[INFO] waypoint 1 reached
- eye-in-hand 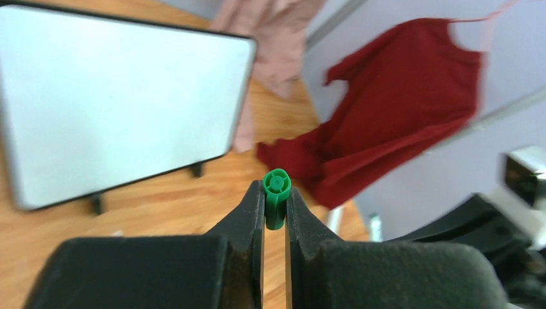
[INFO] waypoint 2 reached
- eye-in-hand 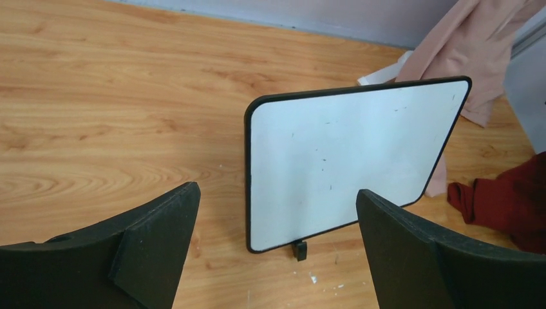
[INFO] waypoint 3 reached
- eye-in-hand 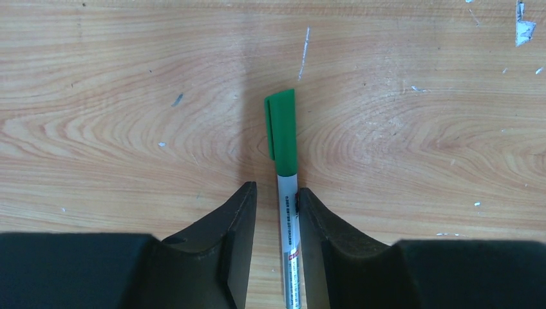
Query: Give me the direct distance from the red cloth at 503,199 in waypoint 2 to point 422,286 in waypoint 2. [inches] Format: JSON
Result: {"answer_in": 22.5}
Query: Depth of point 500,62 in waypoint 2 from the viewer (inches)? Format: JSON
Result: {"answer_in": 26.9}
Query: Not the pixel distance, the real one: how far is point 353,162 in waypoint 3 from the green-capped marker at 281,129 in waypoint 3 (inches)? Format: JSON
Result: {"answer_in": 1.7}
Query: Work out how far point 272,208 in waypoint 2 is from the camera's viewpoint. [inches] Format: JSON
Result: {"answer_in": 12.6}
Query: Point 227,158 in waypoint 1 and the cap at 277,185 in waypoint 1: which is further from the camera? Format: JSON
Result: {"answer": "point 227,158 in waypoint 1"}
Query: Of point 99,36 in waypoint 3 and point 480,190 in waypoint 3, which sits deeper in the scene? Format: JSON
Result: {"answer": "point 480,190 in waypoint 3"}
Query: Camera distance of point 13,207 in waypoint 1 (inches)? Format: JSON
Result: {"answer_in": 11.9}
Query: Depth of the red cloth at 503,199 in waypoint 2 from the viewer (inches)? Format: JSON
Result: {"answer_in": 20.0}
